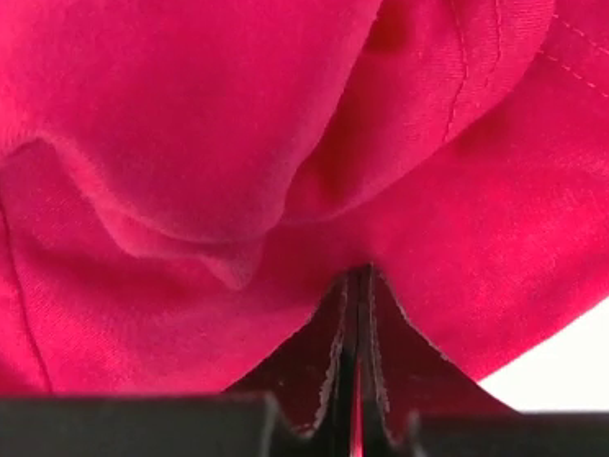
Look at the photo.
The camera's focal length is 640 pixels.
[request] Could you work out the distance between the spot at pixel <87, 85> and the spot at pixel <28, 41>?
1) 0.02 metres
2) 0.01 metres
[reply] 2
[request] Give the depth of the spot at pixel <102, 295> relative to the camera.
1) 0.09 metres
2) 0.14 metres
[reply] 2
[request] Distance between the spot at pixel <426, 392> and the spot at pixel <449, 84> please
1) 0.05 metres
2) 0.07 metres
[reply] 1
